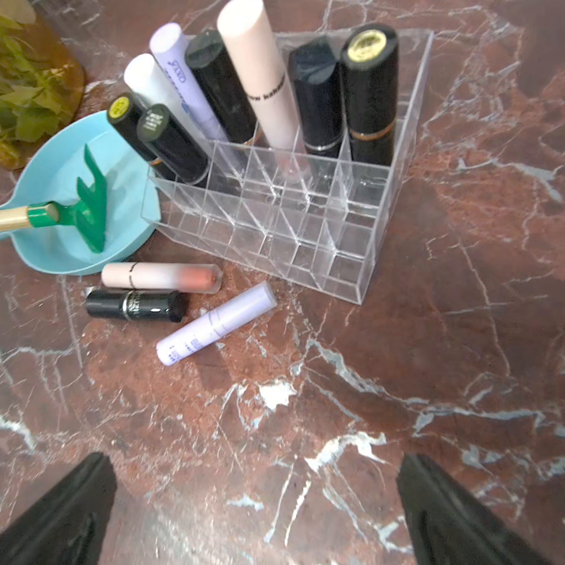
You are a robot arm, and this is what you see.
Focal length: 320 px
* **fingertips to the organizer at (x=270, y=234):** 5.4 inches
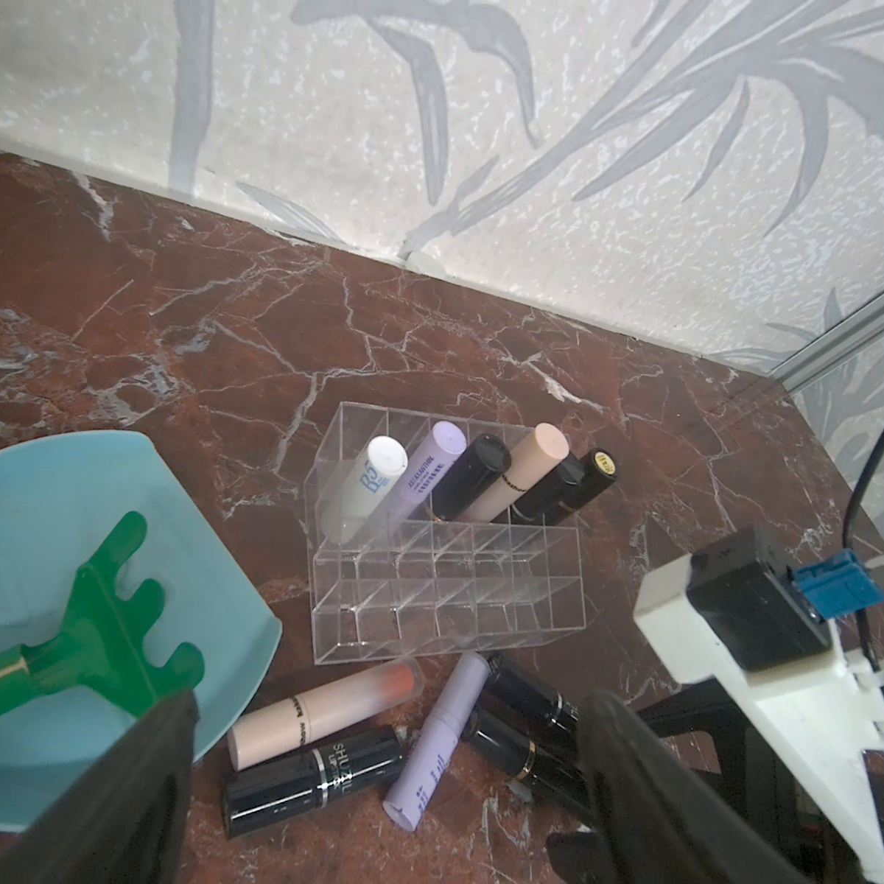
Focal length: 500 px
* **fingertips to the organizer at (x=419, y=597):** 7.2 inches
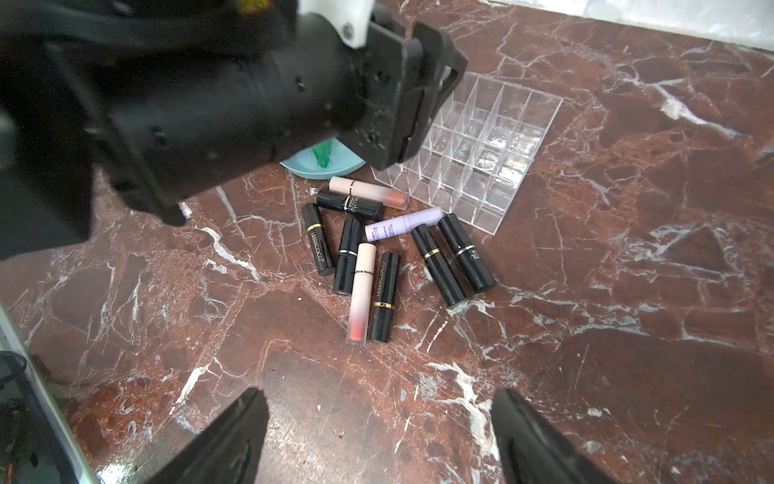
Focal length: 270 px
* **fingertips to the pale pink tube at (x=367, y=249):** 7.4 inches
